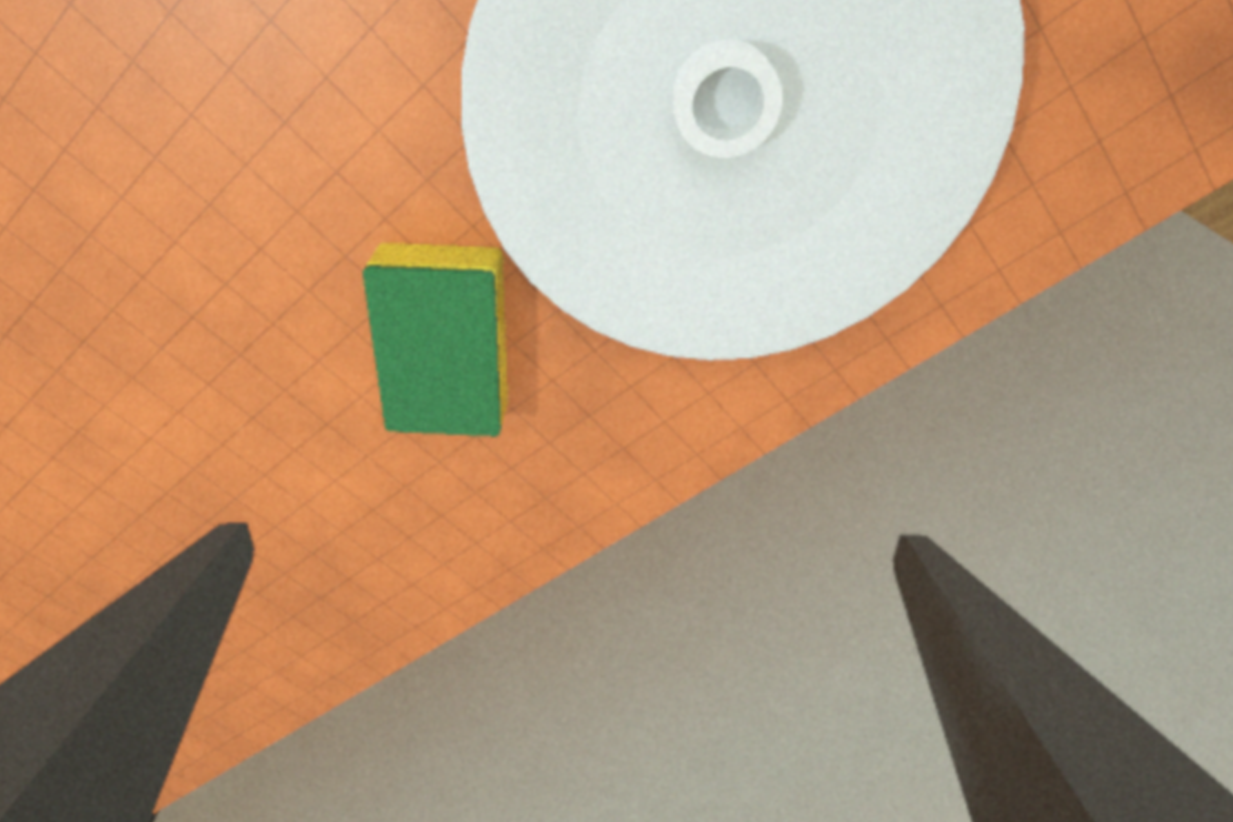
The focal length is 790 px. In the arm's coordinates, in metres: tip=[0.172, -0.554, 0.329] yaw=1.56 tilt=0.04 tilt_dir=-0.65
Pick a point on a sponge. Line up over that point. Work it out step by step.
Sponge: pixel (438, 338)
Spot straight below the gripper: (613, 44)
Error right in the picture ≈ -0.087 m
Error up in the picture ≈ -0.140 m
Picture right, in the arm's axes = (cos(yaw), sin(yaw)) = (cos(1.56), sin(1.56)) = (0.011, 1.000)
Picture up, in the arm's axes = (-sin(yaw), cos(yaw)) = (-1.000, 0.011)
Move = error right × picture right + error up × picture up = -0.087 × (0.011, 1.000) + (-0.140) × (-1.000, 0.011) = (0.139, -0.089) m
New position = tip + move = (0.172, -0.554) + (0.139, -0.089) = (0.311, -0.643) m
Distance to move = √(0.139² + (-0.089)²) = 0.165 m
Lined up before the move (within 0.02 m)? 0.165 ≥ 0.02, so no
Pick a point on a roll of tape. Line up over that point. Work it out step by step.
Roll of tape: pixel (752, 123)
Spot straight below the gripper: (613, 44)
Error right in the picture ≈ 0.064 m
Error up in the picture ≈ -0.031 m
Picture right, in the arm's axes = (cos(yaw), sin(yaw)) = (cos(1.56), sin(1.56)) = (0.011, 1.000)
Picture up, in the arm's axes = (-sin(yaw), cos(yaw)) = (-1.000, 0.011)
Move = error right × picture right + error up × picture up = 0.064 × (0.011, 1.000) + (-0.031) × (-1.000, 0.011) = (0.032, 0.064) m
New position = tip + move = (0.172, -0.554) + (0.032, 0.064) = (0.204, -0.490) m
Distance to move = √(0.032² + 0.064²) = 0.072 m
Lined up before the move (within 0.02 m)? 0.072 ≥ 0.02, so no
